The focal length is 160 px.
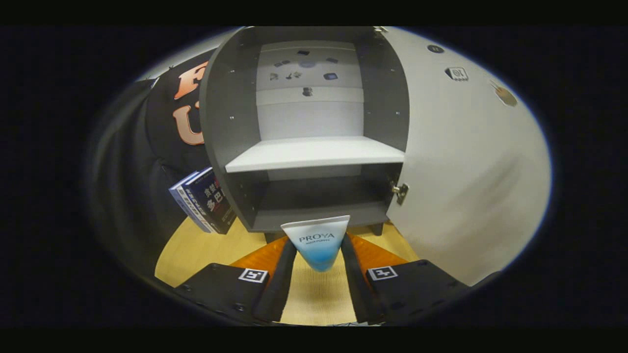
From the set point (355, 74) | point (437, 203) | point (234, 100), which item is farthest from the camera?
point (355, 74)

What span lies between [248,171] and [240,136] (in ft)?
0.38

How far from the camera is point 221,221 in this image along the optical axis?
49.5 cm

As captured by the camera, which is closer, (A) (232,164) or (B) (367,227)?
(A) (232,164)

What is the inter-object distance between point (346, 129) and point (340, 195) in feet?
0.89

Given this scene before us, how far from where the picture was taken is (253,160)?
1.025 ft

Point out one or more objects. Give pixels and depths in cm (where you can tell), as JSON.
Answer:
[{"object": "wooden table", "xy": [196, 250], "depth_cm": 40.6}, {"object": "metal hinge", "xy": [400, 191], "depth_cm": 33.9}, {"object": "dark grey cabinet", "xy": [221, 122], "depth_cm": 26.8}, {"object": "white shelf", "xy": [314, 153]}]

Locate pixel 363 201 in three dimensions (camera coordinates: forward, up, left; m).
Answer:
(0.497, -0.069, -0.149)

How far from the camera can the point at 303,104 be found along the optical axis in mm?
474

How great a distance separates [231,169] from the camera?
11.54 inches

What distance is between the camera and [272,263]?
0.10 metres

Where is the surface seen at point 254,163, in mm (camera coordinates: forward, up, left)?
(295, 42, 122)

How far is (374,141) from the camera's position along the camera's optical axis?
46.1 centimetres

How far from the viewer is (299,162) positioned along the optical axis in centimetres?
30.3

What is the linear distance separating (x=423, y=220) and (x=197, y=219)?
26.41 inches

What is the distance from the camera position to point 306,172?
636 millimetres

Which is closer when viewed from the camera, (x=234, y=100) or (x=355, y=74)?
(x=234, y=100)

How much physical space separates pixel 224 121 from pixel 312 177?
16.93 inches
